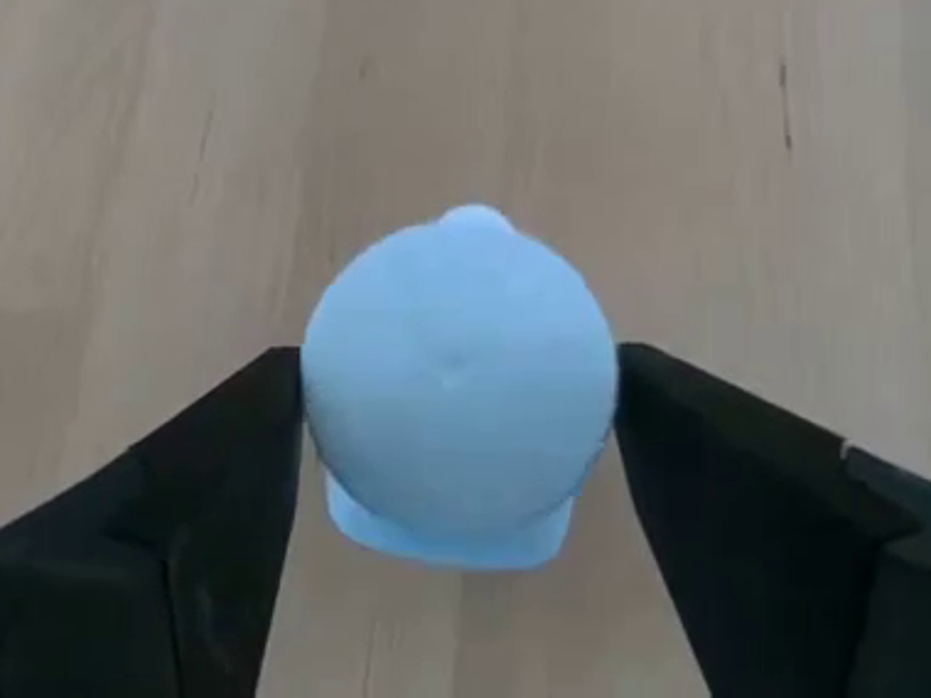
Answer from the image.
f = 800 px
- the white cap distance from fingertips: 16 millimeters.
